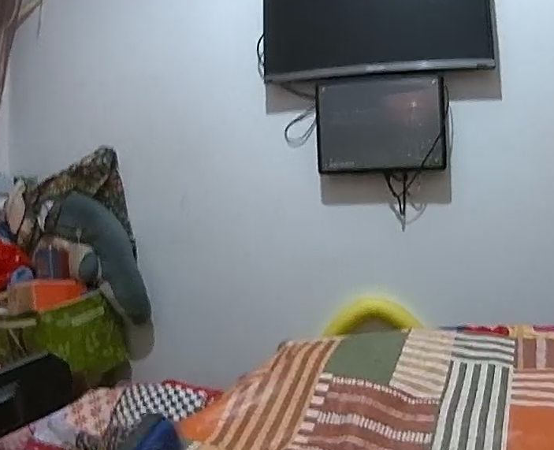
Tell me the distance between the camera and point [436, 197]. (Unit: centimetres) Answer in a sentence.
The camera is 144.5 cm from point [436, 197].

Tell me the distance between the camera and point [117, 413]. (Unit: centimetres) Answer in a sentence.
The camera is 106.4 cm from point [117, 413].

Tell me the distance between the camera and point [94, 416]. (Unit: centimetres) Answer in a sentence.
The camera is 109.2 cm from point [94, 416].

Tell me the distance between the camera and point [316, 408]. (Unit: centimetres) Answer in a sentence.
The camera is 68.9 cm from point [316, 408].

